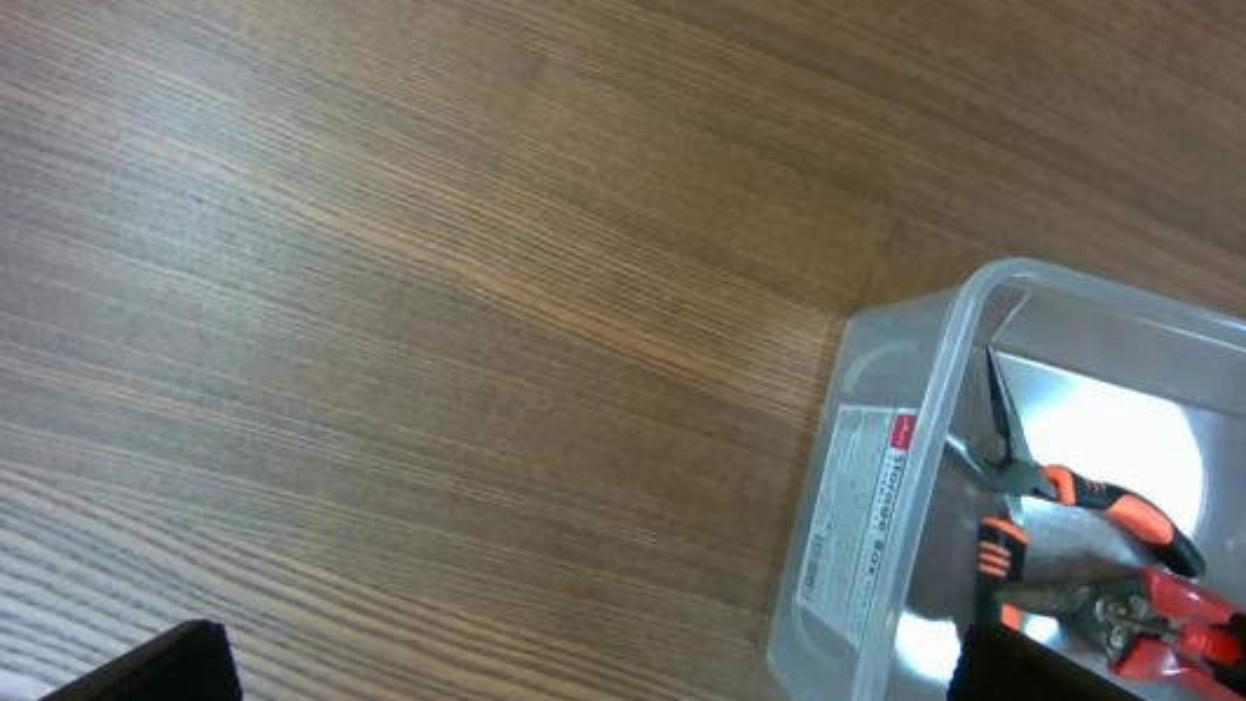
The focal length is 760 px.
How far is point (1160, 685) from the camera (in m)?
0.360
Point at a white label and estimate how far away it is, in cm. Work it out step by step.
Location: (858, 484)
Endpoints: (828, 625), (877, 408)
Size in the image = √((877 - 828)² + (625 - 408)²) = 222 px
Real size ≈ 7.9 cm
Distance = focal length × real size / size in the image = 760 × 7.9 / 222 = 27.0 cm
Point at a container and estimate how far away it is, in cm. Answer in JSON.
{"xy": [1179, 399], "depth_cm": 35.8}
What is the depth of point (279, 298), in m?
0.291
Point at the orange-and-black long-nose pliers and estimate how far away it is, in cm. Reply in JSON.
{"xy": [998, 460], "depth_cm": 33.5}
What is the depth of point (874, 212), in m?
0.330
